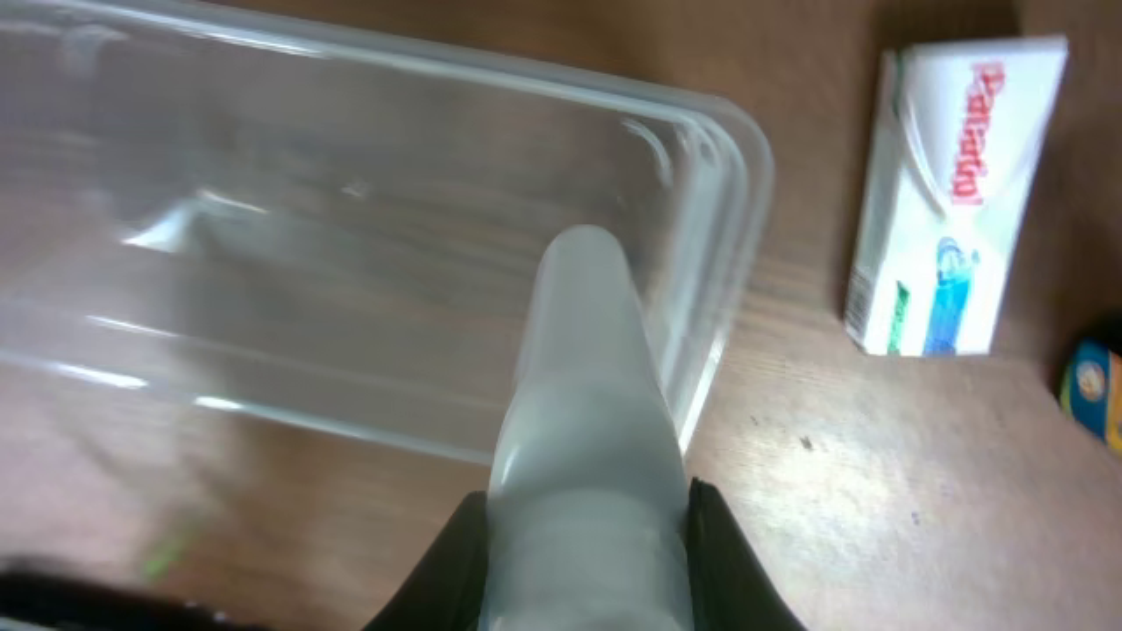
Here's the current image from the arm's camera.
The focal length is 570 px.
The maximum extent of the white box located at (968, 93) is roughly 123 millimetres.
